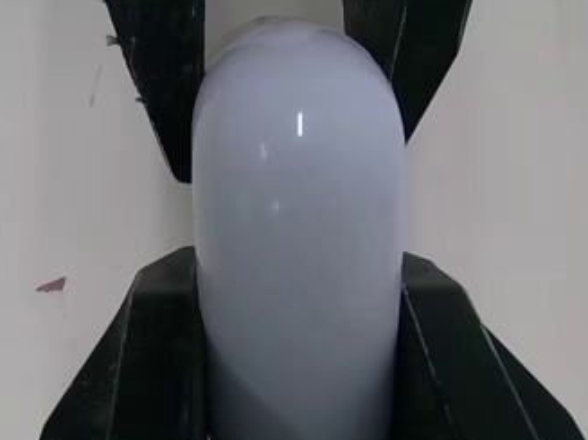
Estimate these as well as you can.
real distance the surface at (389, 211) to the white earbud case at (295, 246): 1.0 centimeters.
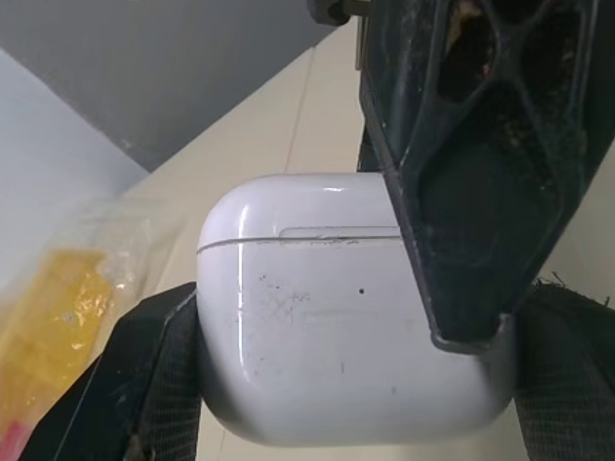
real distance the surface at (249, 293) to the case at (310, 335): 1.1 centimeters.
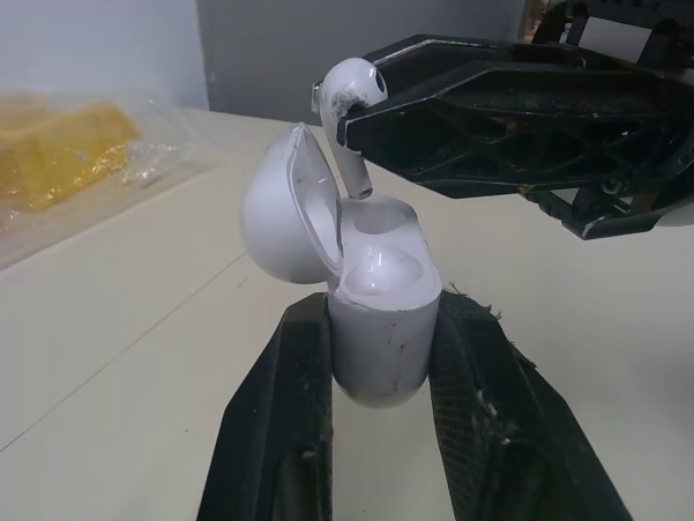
real distance the surface at (321, 306) to the white earbud case at (368, 305): 1.1 centimeters.
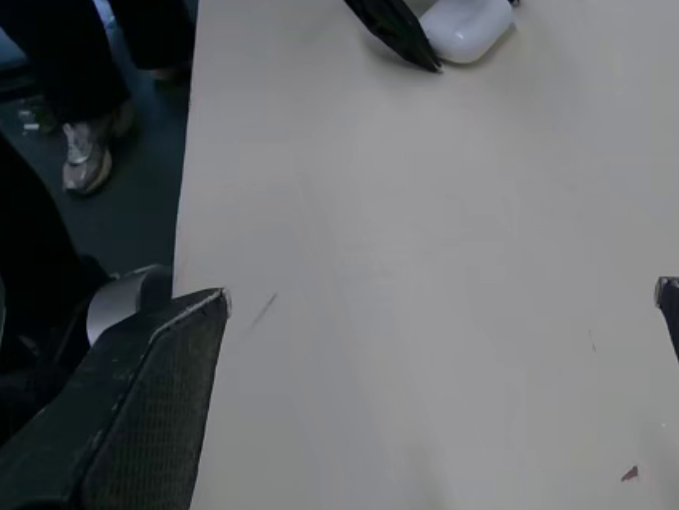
real distance the surface at (543, 61) to the case at (465, 24): 4.5 centimeters.
